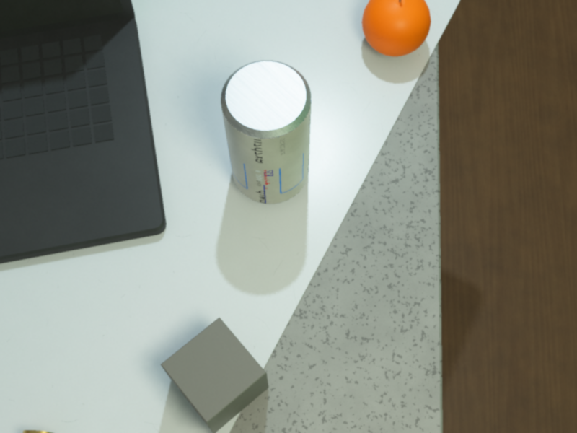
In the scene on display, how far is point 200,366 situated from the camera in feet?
1.843

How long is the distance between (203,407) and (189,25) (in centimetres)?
36.9

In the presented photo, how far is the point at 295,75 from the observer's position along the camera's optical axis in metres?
0.577

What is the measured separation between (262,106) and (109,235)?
0.178 m

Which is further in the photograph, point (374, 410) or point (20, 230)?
point (20, 230)

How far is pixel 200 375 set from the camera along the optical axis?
1.835 feet

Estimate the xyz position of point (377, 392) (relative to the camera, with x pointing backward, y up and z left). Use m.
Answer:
(-0.609, -0.135, -0.069)

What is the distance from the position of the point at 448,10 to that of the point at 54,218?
16.06 inches

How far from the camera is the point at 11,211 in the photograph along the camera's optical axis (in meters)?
0.656

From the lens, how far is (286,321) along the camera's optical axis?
0.630 metres

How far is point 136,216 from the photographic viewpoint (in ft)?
2.146

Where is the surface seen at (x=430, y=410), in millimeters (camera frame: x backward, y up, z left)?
(-603, -148, -109)

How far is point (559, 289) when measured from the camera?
4.261ft

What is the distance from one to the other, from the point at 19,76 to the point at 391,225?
0.356 metres

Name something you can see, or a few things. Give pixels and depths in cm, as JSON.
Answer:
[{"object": "can", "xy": [267, 130], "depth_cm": 55.9}]

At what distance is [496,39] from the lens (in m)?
1.495

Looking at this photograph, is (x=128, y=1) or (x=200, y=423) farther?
(x=128, y=1)

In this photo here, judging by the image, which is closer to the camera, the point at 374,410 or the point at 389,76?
the point at 374,410
